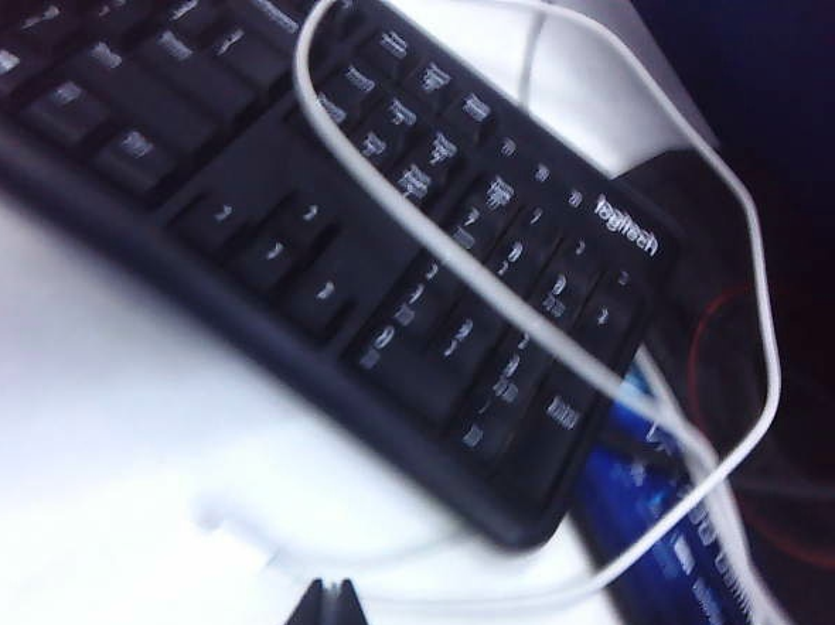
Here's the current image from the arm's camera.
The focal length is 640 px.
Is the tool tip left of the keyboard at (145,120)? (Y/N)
N

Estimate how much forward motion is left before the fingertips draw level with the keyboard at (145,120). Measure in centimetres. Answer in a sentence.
Moving straight along its axis, the tool tip reaches the level of the keyboard at (145,120) after 13.1 cm.

